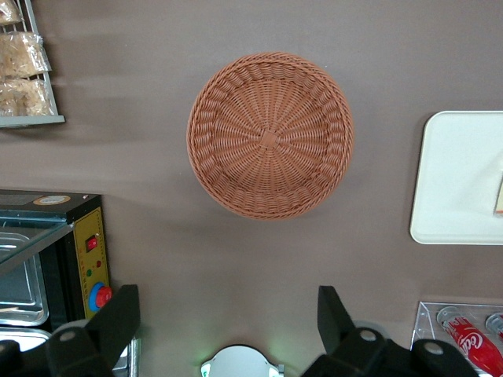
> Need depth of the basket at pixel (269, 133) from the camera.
57.2 cm
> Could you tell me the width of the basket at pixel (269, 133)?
28.8 cm
